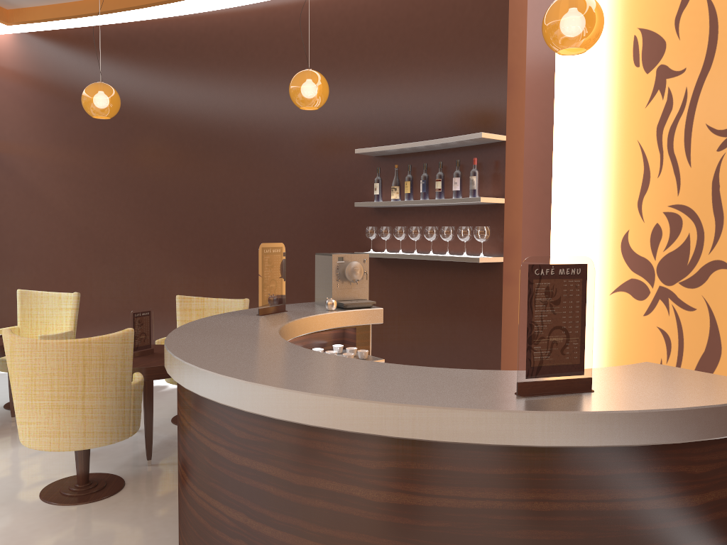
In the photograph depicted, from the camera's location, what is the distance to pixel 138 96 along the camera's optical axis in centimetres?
673

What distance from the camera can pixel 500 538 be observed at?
1.79m

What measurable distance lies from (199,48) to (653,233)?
4687 millimetres

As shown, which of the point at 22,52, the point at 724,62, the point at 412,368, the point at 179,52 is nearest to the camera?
the point at 412,368

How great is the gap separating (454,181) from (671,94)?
155 centimetres

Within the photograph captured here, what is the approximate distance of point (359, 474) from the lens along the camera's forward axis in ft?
6.16

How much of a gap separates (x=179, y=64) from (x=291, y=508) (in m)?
5.65

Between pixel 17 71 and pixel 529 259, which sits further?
pixel 17 71

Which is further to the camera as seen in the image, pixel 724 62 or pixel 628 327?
pixel 628 327

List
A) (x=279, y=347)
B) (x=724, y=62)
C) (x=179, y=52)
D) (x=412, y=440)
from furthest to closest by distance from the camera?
(x=179, y=52) → (x=724, y=62) → (x=279, y=347) → (x=412, y=440)

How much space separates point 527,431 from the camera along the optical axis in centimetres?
171

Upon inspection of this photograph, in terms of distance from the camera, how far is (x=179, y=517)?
2713mm

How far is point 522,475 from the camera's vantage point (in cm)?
177

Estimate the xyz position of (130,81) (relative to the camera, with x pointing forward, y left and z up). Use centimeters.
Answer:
(675, 249, 205)

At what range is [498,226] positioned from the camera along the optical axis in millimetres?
4574

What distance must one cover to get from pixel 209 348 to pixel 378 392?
0.96 metres

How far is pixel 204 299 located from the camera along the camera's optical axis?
5590 mm

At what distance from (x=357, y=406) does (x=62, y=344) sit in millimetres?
2267

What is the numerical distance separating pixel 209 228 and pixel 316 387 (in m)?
4.86

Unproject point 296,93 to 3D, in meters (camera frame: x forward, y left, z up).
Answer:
(4.58, 0.49, 1.30)

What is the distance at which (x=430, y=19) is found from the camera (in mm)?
5014

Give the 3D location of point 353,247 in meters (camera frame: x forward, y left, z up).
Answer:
(5.67, 0.09, 0.23)
